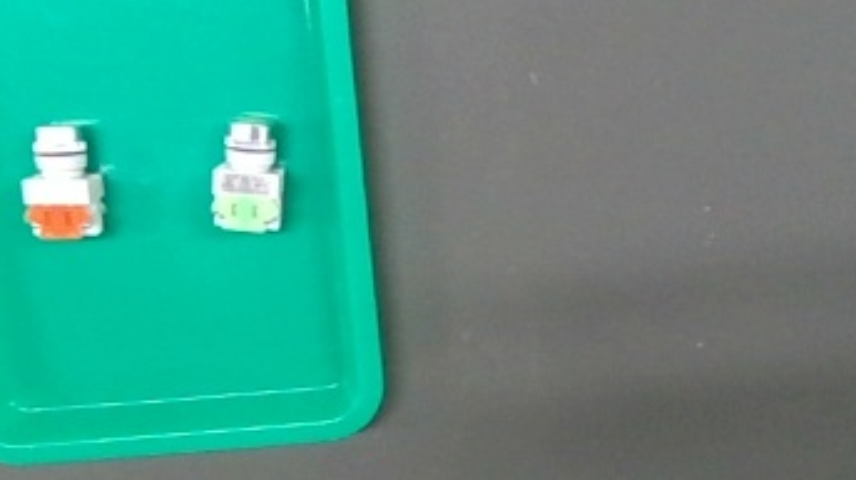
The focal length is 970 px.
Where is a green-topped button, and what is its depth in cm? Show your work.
Position in the image: (250, 175)
Edge pixels: (248, 120), (248, 232)
Span in pixels = 232 - 120 = 112 px
True span ~ 6.3 cm
Depth = focal length * true span / span in pixels = 970 * 6.3 / 112 = 54.6 cm
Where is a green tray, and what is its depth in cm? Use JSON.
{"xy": [342, 83], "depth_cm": 53.2}
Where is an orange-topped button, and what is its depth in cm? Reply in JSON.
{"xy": [60, 185], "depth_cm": 54.3}
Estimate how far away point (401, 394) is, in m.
0.614
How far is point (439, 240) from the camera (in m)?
0.586
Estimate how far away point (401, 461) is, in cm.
62.7
